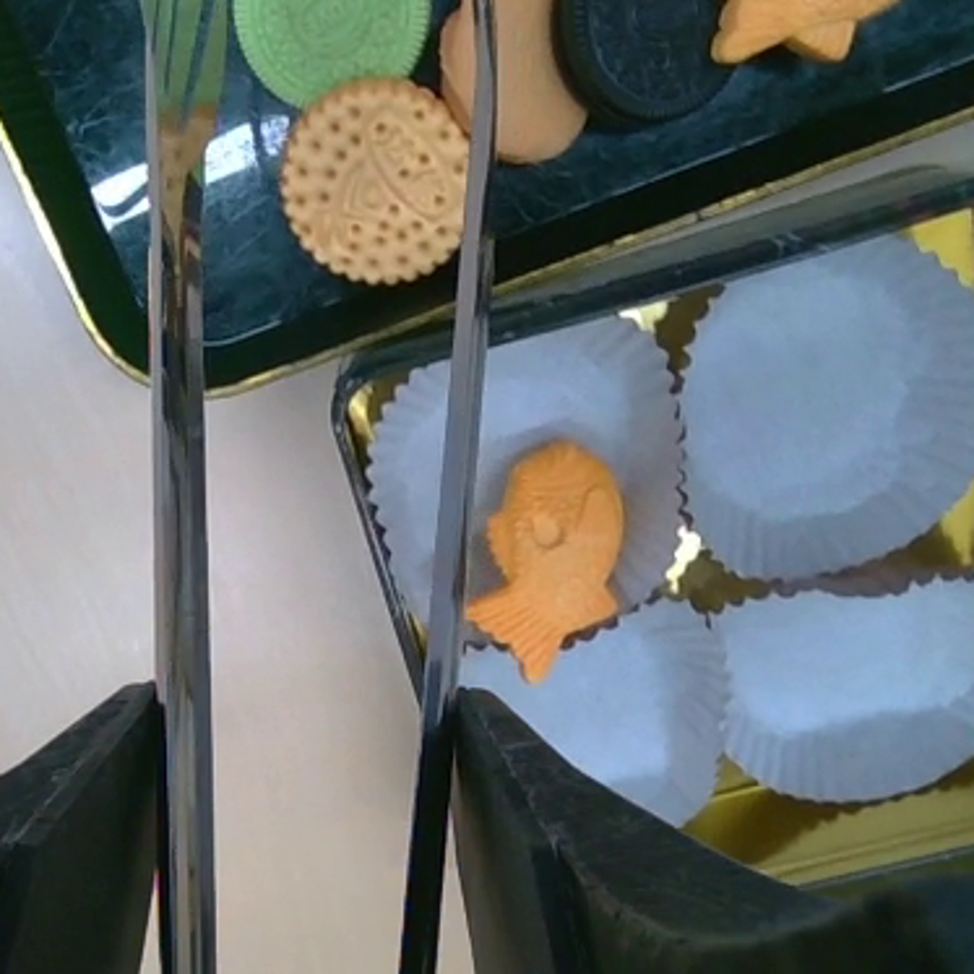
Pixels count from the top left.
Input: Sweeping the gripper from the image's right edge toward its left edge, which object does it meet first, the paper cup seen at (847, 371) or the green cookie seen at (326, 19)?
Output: The paper cup
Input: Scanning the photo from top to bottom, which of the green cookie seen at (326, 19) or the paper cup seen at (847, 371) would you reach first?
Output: The green cookie
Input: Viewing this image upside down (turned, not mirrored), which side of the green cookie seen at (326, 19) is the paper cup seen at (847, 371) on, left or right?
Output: Left
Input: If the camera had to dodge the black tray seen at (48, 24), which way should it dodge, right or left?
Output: Right
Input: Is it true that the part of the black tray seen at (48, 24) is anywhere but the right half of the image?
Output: Yes
